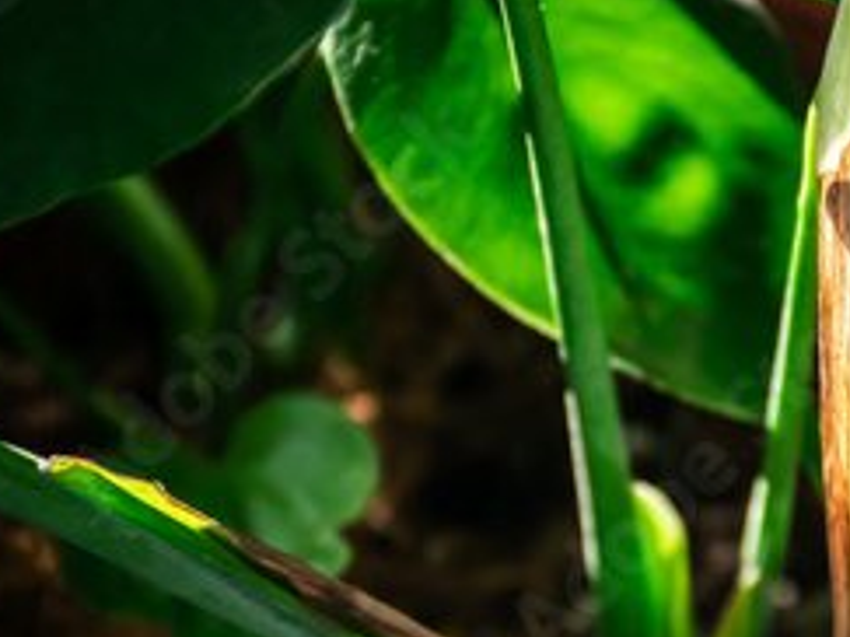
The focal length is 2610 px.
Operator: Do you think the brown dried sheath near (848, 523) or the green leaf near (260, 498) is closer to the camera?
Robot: The brown dried sheath is closest.
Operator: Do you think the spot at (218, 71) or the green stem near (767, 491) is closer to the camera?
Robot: The spot at (218, 71) is closest.
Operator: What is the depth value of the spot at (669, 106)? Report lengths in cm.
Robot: 31 cm, roughly.
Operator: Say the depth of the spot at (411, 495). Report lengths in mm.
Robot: Looks like 386 mm.
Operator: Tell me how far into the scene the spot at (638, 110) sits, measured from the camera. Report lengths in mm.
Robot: Somewhere near 309 mm.
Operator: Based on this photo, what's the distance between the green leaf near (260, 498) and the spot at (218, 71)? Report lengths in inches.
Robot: approx 3 in
